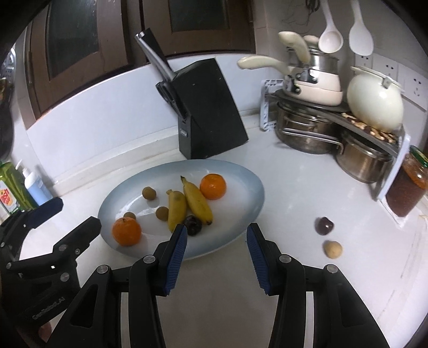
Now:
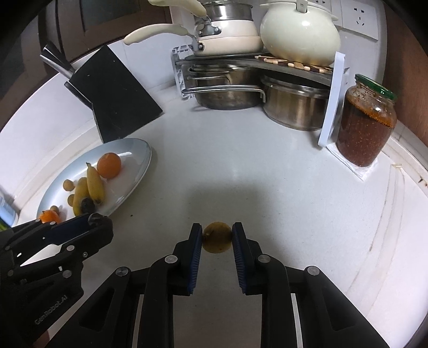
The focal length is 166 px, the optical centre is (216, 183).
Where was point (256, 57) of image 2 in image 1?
[344, 115]
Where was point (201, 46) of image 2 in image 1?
[298, 90]
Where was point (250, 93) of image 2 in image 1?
[330, 144]
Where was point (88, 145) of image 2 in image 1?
[162, 152]
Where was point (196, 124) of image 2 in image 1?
[284, 161]
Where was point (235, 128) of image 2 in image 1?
[317, 173]
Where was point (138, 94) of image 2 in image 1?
[233, 119]
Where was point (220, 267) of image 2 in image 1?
hidden
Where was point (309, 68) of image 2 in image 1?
[383, 139]
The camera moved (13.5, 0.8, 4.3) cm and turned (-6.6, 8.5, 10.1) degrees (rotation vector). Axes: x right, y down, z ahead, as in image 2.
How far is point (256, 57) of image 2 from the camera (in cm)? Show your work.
Match in image 1: (344, 115)
Lens distortion: too large to triangulate
Estimated depth ≈ 23.7 cm
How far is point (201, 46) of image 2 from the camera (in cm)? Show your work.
Match in image 1: (298, 90)
Lens distortion: too large to triangulate
Estimated depth ≈ 26.1 cm
